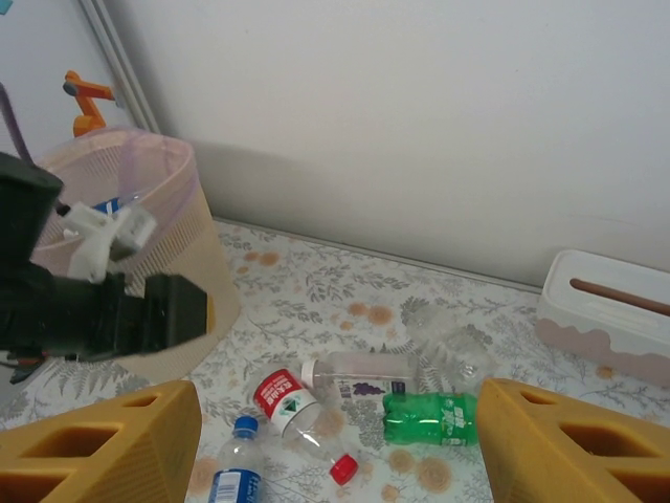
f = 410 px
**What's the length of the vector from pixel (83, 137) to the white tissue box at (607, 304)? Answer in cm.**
77.8

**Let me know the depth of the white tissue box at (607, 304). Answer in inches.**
20.9

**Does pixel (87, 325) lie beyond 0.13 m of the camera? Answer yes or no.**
Yes.

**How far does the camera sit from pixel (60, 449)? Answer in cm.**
6.9

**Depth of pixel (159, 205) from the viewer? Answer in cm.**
48.9

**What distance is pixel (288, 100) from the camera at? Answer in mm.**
714

